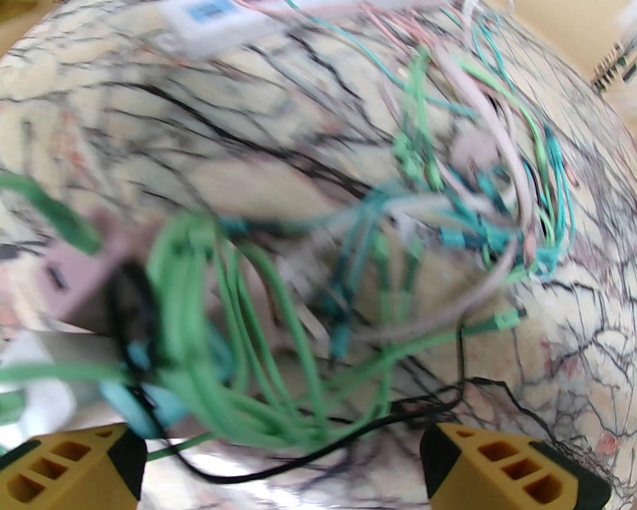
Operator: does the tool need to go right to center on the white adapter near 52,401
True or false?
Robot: False.
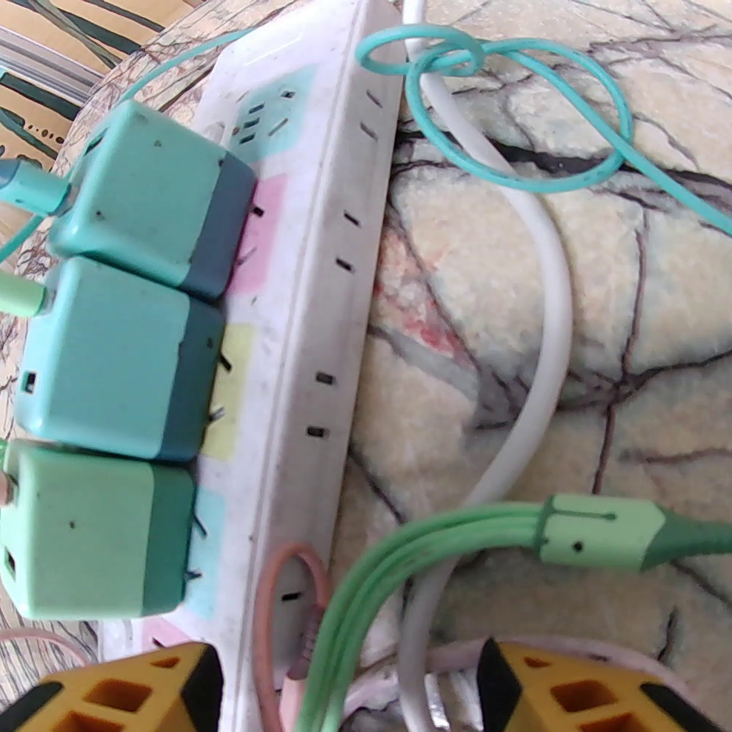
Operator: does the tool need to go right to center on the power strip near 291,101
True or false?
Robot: False.
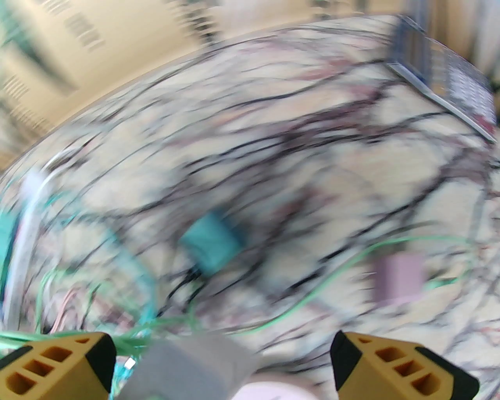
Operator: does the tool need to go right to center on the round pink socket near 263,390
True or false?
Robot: True.
